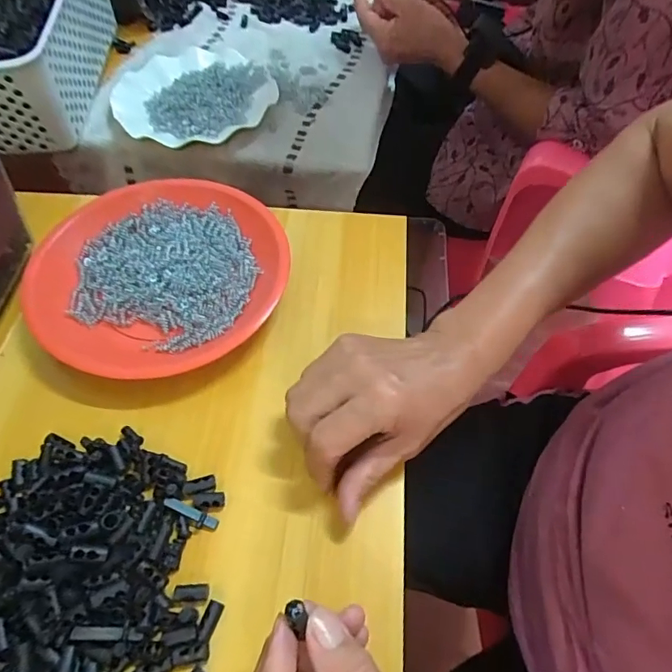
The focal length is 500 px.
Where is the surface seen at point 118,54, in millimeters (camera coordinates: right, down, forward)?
(-293, -380, 676)

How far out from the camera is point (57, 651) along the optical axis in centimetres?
26.1

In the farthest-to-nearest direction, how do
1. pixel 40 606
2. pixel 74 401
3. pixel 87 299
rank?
pixel 87 299
pixel 74 401
pixel 40 606

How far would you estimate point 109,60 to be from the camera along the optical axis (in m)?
0.67

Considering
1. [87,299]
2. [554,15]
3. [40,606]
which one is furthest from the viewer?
[554,15]

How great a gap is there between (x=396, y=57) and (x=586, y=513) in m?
0.55

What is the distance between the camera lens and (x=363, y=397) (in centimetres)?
28.3

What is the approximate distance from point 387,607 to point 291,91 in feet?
1.86

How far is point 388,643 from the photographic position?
0.27 metres

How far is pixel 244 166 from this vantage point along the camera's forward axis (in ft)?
1.86

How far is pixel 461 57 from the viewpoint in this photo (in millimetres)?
571

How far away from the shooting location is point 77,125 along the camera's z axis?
0.56 m

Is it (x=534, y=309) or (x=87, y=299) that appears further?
(x=87, y=299)

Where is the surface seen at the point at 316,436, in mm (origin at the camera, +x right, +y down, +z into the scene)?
(-11, 57, 285)

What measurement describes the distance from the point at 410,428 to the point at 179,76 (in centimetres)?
55.6

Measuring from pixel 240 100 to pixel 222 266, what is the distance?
0.29m

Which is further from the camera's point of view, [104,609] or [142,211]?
[142,211]

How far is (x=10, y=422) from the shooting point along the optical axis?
34.1 cm

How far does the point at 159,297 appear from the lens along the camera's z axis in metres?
0.39

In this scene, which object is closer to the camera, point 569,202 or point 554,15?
point 569,202

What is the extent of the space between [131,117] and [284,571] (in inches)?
20.30

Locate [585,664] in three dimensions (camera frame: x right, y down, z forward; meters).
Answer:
(0.147, 0.194, 0.296)

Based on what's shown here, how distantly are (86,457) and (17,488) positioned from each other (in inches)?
1.69
